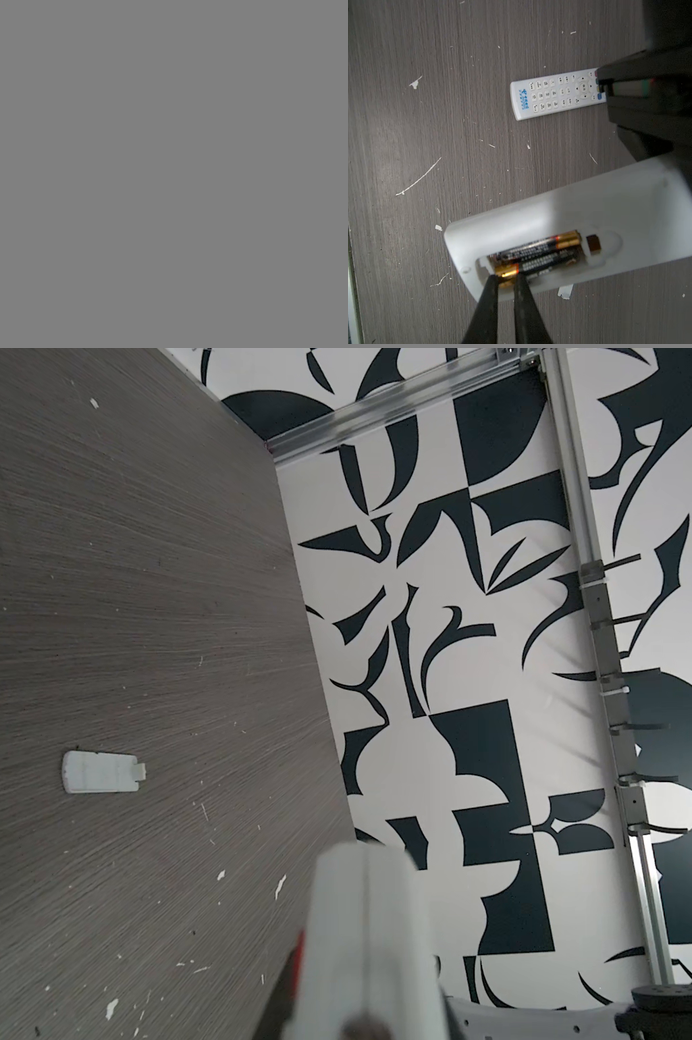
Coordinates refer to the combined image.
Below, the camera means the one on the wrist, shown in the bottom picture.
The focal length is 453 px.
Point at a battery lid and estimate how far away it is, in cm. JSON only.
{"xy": [103, 774], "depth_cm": 31.0}
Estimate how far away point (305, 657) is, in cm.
72.0
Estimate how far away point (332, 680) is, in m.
0.829
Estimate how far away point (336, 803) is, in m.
0.723
